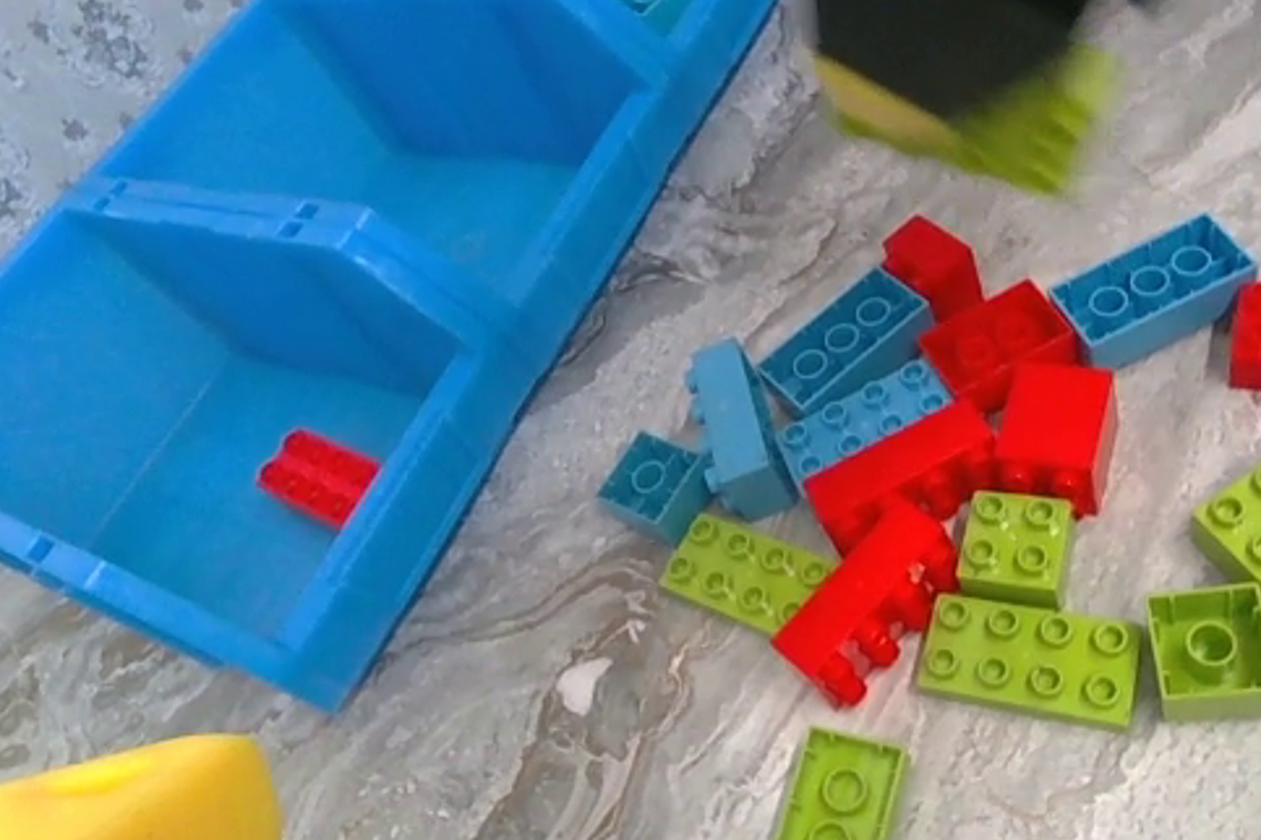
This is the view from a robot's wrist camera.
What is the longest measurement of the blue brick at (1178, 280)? About 6.3 centimeters
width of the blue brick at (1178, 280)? About 3.8 centimeters
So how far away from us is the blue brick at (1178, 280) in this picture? About 35.9 centimeters
